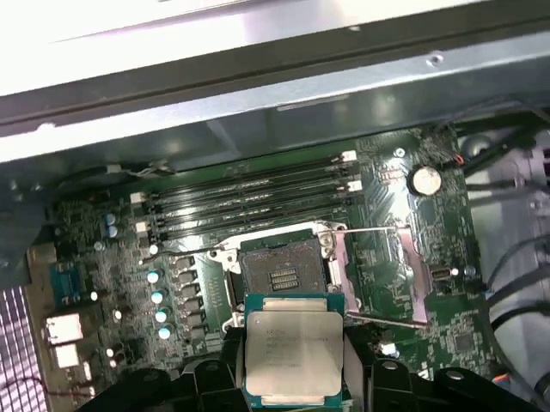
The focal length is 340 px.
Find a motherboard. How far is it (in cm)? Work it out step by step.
Position in the image: (357, 218)
Edge pixels: (33, 277), (477, 250)
Apparent span = √((477 − 33)² + (277 − 250)²) = 445 px
True span ≈ 31.4 cm
Distance = focal length × true span ÷ apparent span = 340 × 31.4 ÷ 445 = 24.0 cm
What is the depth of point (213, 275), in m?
0.253
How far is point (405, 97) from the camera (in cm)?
15.8
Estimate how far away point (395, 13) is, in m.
0.269
